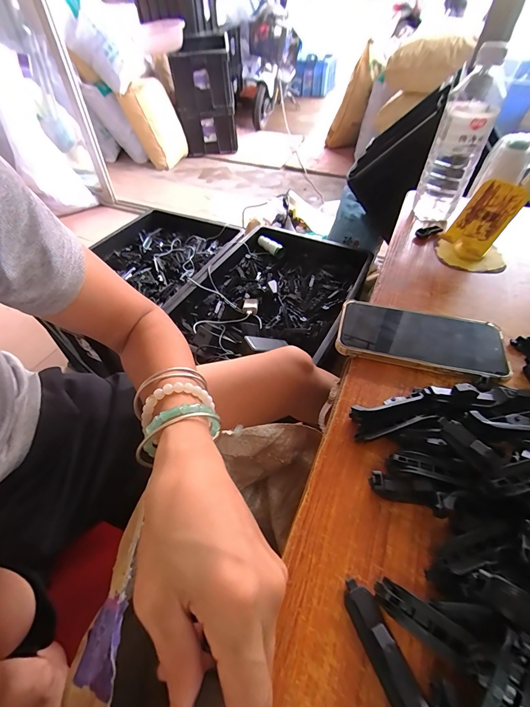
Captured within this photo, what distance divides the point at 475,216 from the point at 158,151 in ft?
7.879

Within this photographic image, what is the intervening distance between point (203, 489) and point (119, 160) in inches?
113.04

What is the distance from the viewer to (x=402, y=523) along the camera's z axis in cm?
24.0

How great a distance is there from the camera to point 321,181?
217.1cm

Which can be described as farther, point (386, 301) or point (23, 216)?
point (386, 301)

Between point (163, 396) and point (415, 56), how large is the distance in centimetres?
181.4

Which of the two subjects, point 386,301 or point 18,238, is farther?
point 386,301

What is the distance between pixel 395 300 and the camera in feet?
1.346

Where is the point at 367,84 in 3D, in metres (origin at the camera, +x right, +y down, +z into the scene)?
(0.680, -1.778, 2.088)

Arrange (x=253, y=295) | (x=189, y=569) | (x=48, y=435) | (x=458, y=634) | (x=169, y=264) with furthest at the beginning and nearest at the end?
1. (x=169, y=264)
2. (x=253, y=295)
3. (x=48, y=435)
4. (x=458, y=634)
5. (x=189, y=569)

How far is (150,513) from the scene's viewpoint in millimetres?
159

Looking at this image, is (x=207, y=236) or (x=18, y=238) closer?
(x=18, y=238)

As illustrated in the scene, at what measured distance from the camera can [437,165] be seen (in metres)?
0.486

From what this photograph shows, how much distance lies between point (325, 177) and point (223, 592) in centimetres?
248.0

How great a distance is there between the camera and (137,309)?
0.301 m

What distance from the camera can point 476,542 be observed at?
0.715ft

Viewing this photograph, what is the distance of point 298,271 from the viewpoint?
100.9 cm

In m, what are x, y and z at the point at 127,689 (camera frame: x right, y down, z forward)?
(-0.089, 0.218, 0.210)

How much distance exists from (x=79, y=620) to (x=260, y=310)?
2.328ft

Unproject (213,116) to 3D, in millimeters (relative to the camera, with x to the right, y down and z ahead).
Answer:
(-373, -1724, 2281)

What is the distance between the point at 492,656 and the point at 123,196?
248.8cm

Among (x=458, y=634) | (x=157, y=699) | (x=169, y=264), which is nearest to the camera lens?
(x=458, y=634)

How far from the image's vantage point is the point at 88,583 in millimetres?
382
